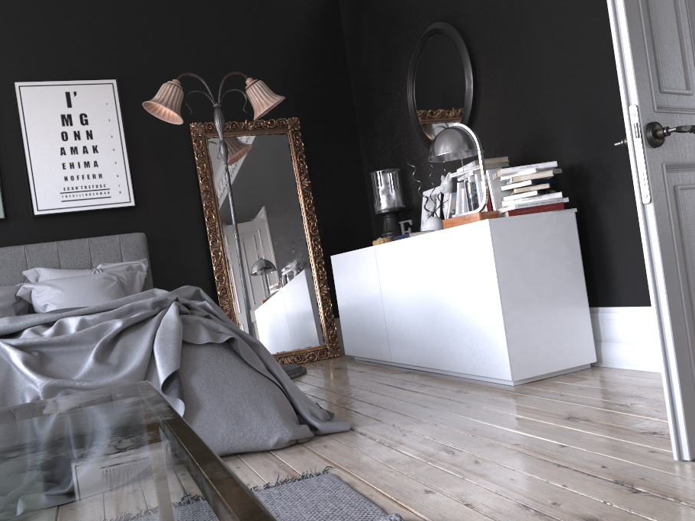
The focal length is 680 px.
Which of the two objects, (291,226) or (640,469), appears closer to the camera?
(640,469)

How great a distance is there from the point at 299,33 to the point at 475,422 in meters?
4.53

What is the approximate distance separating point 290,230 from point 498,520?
175 inches

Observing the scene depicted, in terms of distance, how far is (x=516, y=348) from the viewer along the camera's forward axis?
346 centimetres

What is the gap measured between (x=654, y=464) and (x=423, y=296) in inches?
90.1

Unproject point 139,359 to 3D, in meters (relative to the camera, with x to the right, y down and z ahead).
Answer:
(-0.89, 0.42, 2.89)

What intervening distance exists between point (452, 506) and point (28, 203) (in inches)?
181

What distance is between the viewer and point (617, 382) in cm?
324

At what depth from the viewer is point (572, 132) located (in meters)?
3.75

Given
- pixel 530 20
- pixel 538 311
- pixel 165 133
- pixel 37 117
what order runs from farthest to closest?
pixel 165 133
pixel 37 117
pixel 530 20
pixel 538 311

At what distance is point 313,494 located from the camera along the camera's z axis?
7.26ft

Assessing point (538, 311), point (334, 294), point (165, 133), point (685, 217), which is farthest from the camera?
point (334, 294)

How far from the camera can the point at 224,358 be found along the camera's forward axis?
121 inches

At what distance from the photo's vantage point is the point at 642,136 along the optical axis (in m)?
2.02

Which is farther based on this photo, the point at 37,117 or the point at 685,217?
the point at 37,117

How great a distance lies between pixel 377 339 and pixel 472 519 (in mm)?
3183

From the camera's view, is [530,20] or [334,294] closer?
[530,20]

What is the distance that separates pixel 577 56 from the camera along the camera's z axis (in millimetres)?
3644

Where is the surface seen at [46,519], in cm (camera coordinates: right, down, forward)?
(-21, 18, 48)

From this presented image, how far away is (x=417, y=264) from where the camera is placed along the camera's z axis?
424cm

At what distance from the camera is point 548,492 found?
6.33ft

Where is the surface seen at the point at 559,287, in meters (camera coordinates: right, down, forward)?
(1.13, 0.15, 3.59)

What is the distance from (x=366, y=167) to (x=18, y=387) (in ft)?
13.6
